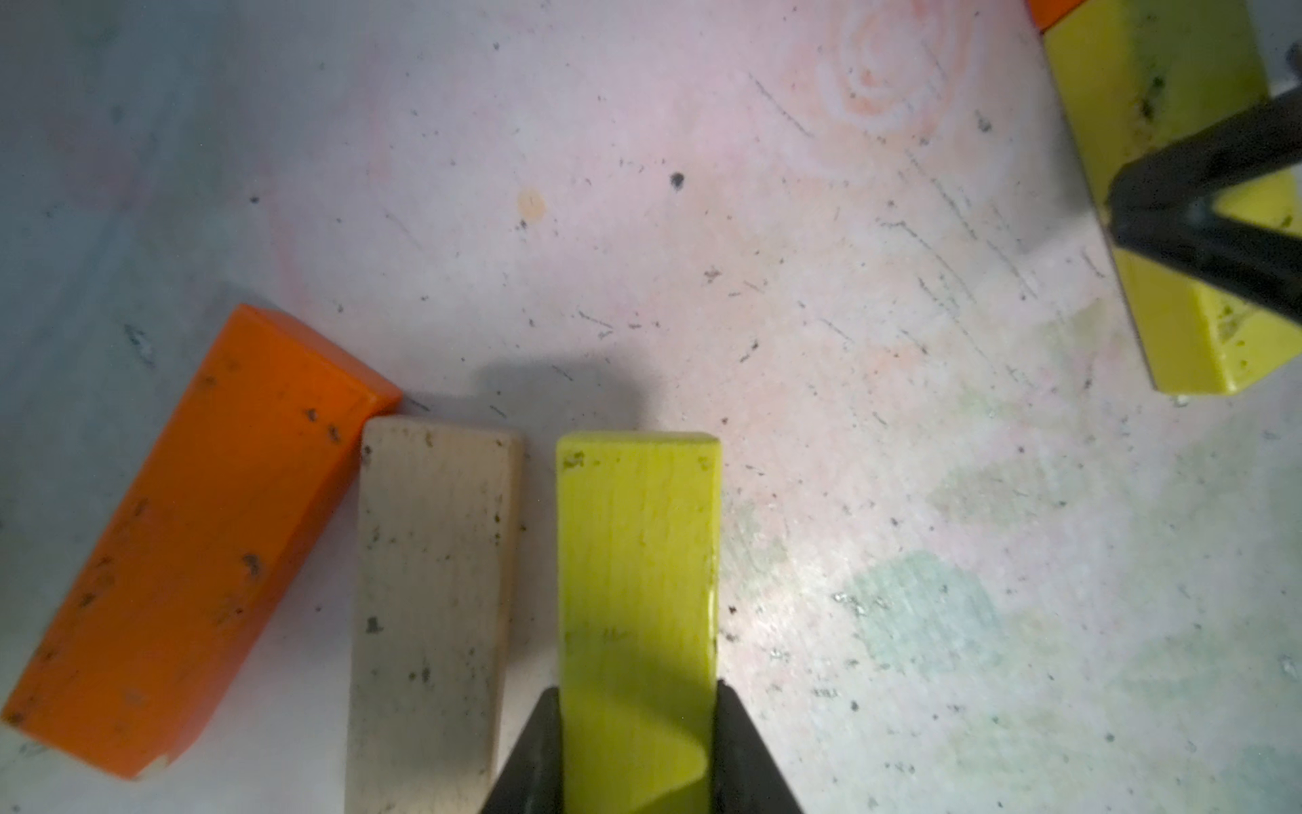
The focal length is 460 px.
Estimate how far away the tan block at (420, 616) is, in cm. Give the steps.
Actual size ≈ 2.9 cm
Opposite edges: (354, 613), (509, 622)
Size in pixels = √((509 - 354)² + (622 - 613)²) = 155 px
Distance from the camera = focal length × actual size / size in pixels = 460 × 2.9 / 155 = 8.6 cm
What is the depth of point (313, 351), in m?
0.084
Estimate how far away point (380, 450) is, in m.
0.085
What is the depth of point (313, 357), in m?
0.083
